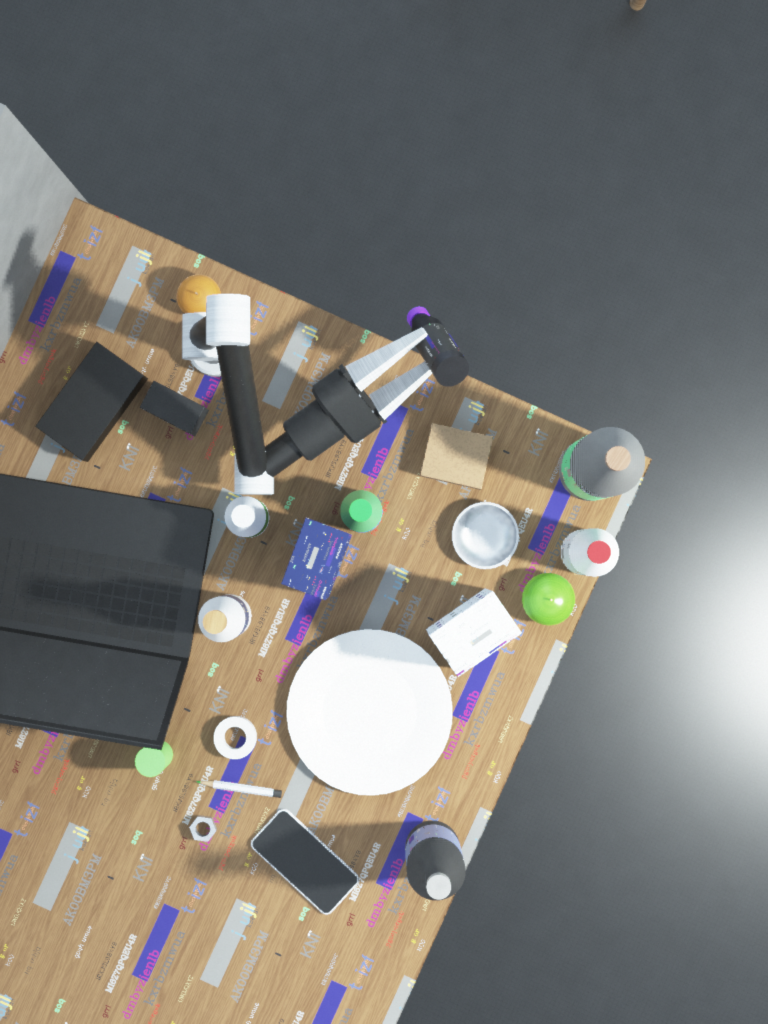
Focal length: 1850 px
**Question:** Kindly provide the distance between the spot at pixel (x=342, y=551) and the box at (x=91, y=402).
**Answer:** Around 1.4 ft.

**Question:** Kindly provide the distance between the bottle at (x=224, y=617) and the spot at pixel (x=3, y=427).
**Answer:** Around 1.6 ft.

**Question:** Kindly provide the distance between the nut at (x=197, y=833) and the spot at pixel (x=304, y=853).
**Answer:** Around 0.5 ft.

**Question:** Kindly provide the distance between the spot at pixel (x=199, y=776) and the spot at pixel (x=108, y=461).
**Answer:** Around 1.5 ft.

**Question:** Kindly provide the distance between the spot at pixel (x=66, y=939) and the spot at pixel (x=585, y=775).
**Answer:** Around 4.0 ft.

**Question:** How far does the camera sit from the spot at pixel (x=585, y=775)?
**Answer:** Around 11.3 ft.

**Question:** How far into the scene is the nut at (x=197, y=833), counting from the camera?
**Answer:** Around 8.4 ft.

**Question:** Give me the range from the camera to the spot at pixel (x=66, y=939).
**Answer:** Around 8.4 ft.

